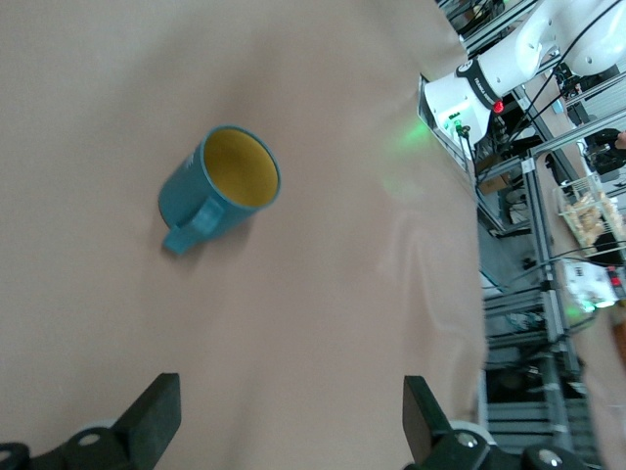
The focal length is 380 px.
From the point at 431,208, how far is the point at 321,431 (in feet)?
1.718

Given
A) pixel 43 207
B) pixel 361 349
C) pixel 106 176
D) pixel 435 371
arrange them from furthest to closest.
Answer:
pixel 435 371 → pixel 361 349 → pixel 106 176 → pixel 43 207

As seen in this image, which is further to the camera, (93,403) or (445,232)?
(445,232)

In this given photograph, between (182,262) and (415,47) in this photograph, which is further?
(415,47)

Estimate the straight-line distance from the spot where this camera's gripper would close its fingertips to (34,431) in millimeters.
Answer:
205

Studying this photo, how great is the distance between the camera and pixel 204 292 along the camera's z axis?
36.9 cm

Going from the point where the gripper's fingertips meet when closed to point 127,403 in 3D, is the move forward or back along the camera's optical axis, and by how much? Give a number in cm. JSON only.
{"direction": "forward", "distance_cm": 12.5}

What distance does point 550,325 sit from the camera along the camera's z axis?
1.262 metres

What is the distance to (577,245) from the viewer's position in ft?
5.481

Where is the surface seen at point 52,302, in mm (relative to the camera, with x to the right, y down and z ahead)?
(-196, 47, 280)

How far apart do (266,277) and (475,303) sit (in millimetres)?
522

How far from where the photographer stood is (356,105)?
718mm

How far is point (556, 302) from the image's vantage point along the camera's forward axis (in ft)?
4.198

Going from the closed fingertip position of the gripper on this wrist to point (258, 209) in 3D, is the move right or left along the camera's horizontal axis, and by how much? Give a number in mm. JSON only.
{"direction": "left", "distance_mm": 38}

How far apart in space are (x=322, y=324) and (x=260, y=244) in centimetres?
12.3

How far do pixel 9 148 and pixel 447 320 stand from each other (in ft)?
2.102

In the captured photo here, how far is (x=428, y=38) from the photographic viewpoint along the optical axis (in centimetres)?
122.2

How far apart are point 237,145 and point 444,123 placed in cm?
74.3

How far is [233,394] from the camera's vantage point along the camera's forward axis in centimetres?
35.1

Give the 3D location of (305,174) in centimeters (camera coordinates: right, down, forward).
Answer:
(-1.5, -9.1, 53.9)

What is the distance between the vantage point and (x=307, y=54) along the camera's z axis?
662mm

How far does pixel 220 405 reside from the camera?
33.9cm

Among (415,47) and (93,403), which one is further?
(415,47)

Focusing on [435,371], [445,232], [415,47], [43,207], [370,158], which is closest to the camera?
[43,207]

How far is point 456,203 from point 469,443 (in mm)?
849

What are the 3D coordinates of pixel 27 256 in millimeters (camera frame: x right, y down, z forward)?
(-214, 13, 279)

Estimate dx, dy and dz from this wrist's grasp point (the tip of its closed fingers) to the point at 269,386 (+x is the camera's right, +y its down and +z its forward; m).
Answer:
(-0.037, 0.086, 0.216)
